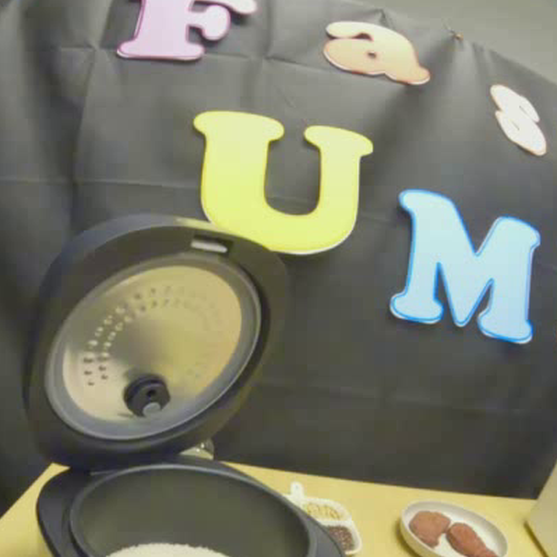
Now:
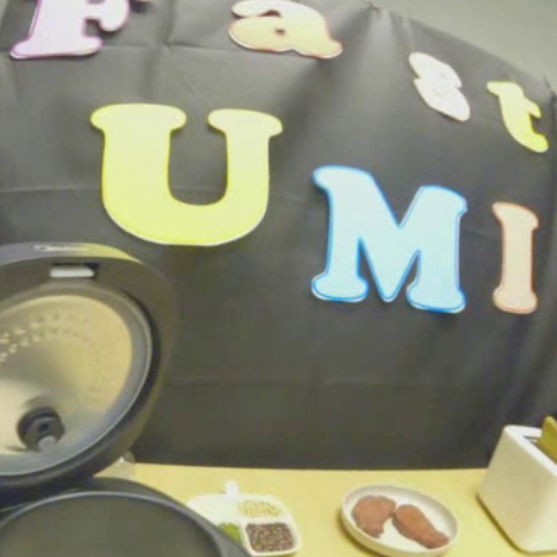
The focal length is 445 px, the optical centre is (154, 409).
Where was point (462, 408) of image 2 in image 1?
[520, 438]
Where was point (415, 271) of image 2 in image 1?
[487, 299]
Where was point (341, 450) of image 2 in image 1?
[402, 466]
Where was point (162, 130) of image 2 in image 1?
[261, 140]
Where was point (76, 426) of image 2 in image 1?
[179, 397]
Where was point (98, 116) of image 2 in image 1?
[201, 120]
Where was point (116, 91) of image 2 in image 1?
[217, 98]
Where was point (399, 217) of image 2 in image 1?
[477, 245]
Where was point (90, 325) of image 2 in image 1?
[209, 301]
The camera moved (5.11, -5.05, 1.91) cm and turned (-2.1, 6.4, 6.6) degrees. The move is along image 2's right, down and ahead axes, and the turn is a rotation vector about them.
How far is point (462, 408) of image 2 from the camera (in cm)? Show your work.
Match in image 1: (520, 438)
Lens distortion: too large to triangulate
Estimated depth ≈ 90.7 cm
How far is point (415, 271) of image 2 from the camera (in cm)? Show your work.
Match in image 1: (487, 299)
Lens distortion: too large to triangulate
Estimated depth ≈ 80.3 cm
